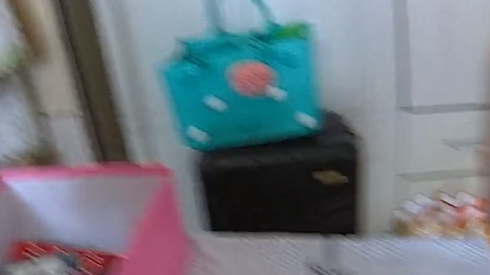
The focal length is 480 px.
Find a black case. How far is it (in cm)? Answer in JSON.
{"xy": [280, 176], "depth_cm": 95.8}
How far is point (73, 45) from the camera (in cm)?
128.1
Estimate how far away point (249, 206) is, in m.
1.001
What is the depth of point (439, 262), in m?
0.411
